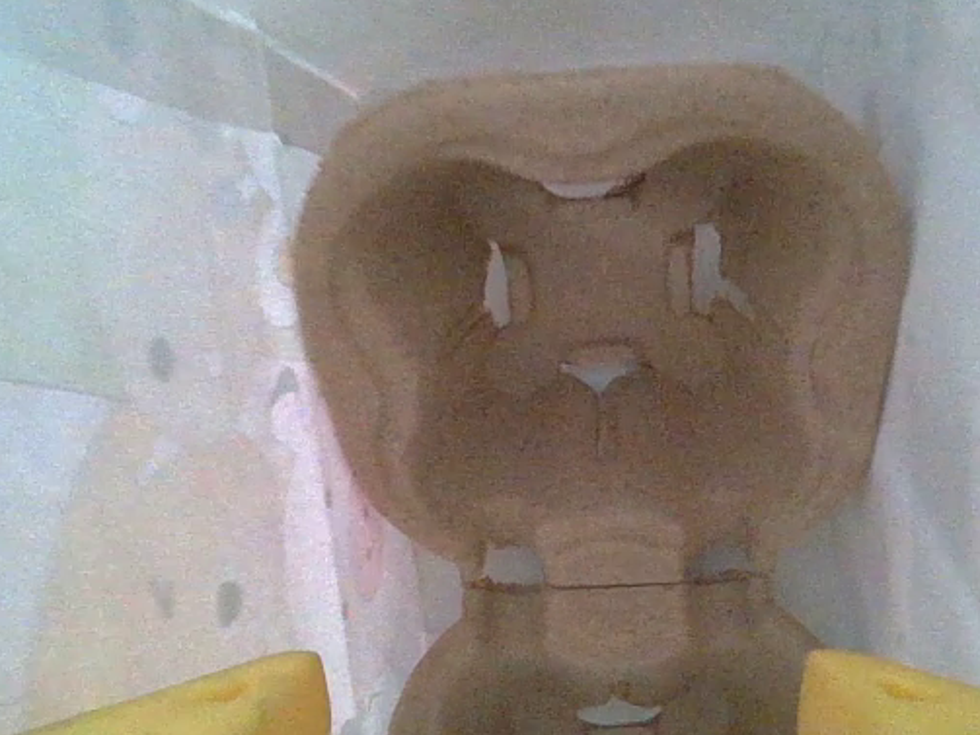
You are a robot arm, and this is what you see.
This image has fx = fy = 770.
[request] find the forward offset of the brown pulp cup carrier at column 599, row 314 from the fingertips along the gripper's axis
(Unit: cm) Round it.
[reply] 10 centimetres
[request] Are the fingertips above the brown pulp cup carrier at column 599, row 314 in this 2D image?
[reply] no
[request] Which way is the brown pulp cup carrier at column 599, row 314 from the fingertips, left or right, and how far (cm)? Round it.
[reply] right: 1 centimetre
